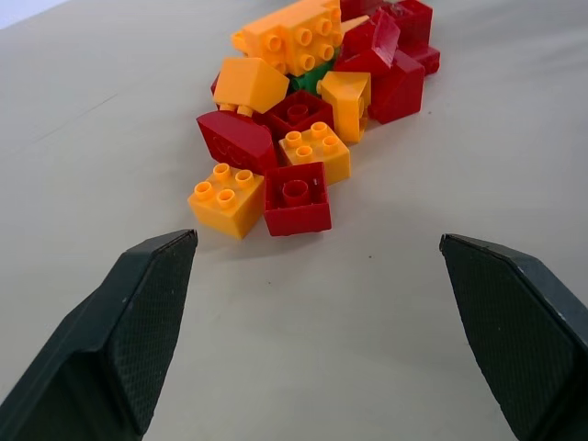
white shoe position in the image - No white shoe in this image.
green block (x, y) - (313, 77)
